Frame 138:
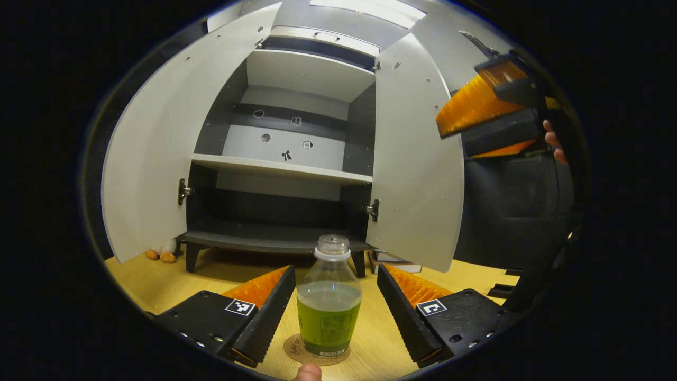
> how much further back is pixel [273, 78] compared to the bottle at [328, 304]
36.5 cm
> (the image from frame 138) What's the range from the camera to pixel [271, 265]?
46.1 cm
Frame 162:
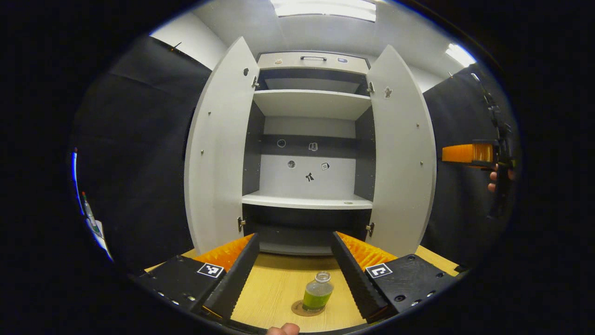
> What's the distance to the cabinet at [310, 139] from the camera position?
71.1 cm
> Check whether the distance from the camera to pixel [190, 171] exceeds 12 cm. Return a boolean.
true
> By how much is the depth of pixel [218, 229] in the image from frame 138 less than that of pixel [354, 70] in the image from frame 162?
9.3 cm
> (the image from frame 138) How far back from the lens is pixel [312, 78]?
49.7 cm
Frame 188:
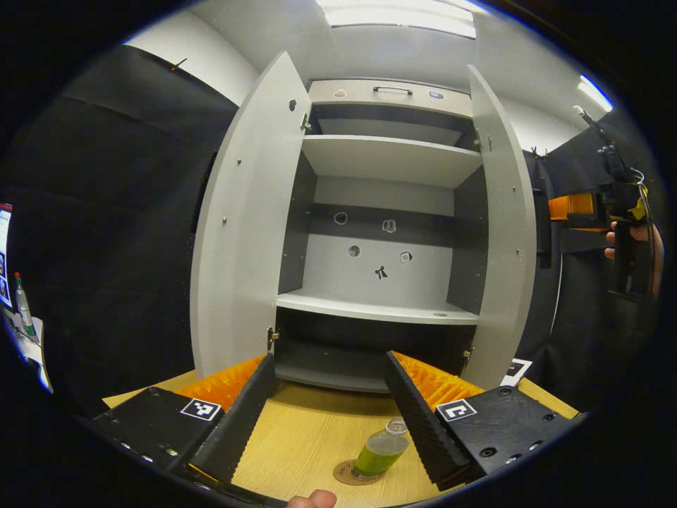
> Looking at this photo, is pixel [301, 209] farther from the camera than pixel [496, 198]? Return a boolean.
true
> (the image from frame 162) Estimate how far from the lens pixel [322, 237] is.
59.0 cm
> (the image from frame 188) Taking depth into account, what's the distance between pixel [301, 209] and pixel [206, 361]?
48.8 cm
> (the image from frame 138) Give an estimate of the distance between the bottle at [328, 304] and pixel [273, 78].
75.7 cm
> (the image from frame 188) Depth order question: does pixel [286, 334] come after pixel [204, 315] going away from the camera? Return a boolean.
true
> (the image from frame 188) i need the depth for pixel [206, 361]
23.2 cm
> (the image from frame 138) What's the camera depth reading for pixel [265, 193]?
55.0 cm
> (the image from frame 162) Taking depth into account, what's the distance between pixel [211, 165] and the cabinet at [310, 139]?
50.9 cm
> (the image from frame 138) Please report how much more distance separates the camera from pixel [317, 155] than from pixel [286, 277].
52.8 cm
